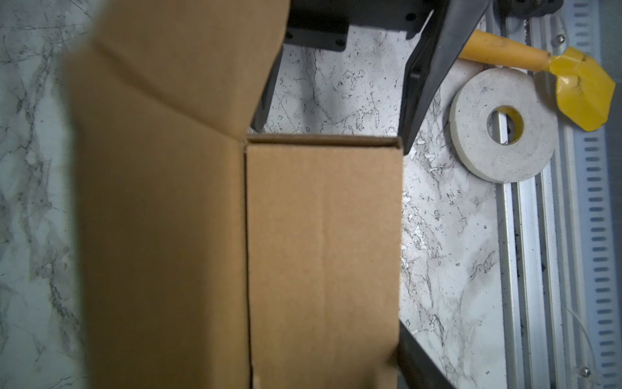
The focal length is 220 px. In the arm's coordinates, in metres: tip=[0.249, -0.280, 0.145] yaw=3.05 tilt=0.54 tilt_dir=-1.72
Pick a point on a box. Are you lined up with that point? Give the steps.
Box: at (323, 236)
Going straight down, the gripper lands at: (312, 260)
Error right in the picture ≈ 0.001 m
Error up in the picture ≈ 0.038 m
Picture right, in the arm's axes = (cos(yaw), sin(yaw)) = (cos(3.05), sin(3.05)) = (-0.996, 0.091)
Picture up, in the arm's axes = (-sin(yaw), cos(yaw)) = (-0.091, -0.996)
Move = error right * picture right + error up * picture up = 0.001 * (-0.996, 0.091) + 0.038 * (-0.091, -0.996) = (-0.004, -0.038) m
Goal = tip + move = (0.249, -0.280) + (-0.004, -0.038) = (0.245, -0.318) m
Length of the move = sqrt((-0.004)^2 + (-0.038)^2) = 0.038 m
Lined up (within 0.02 m)? 0.038 >= 0.02, so no
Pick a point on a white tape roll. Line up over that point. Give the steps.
White tape roll: at (503, 126)
Going straight down, the gripper lands at: (312, 260)
Error right in the picture ≈ 0.217 m
Error up in the picture ≈ 0.138 m
Picture right, in the arm's axes = (cos(yaw), sin(yaw)) = (cos(3.05), sin(3.05)) = (-0.996, 0.091)
Picture up, in the arm's axes = (-sin(yaw), cos(yaw)) = (-0.091, -0.996)
Move = error right * picture right + error up * picture up = 0.217 * (-0.996, 0.091) + 0.138 * (-0.091, -0.996) = (-0.229, -0.118) m
Goal = tip + move = (0.249, -0.280) + (-0.229, -0.118) = (0.020, -0.398) m
Length of the move = sqrt((-0.229)^2 + (-0.118)^2) = 0.258 m
Lined up already (within 0.02 m)? 0.258 >= 0.02, so no
